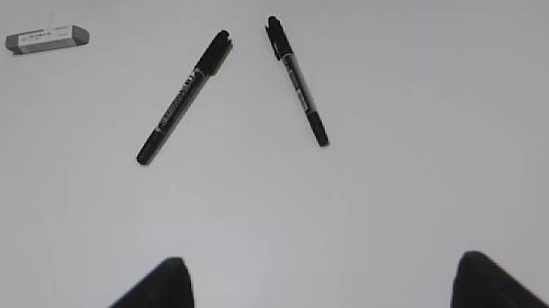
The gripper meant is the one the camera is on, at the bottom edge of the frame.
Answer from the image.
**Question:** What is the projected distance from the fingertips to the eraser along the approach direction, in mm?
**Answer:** 363

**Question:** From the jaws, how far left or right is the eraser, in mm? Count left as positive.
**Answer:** +204

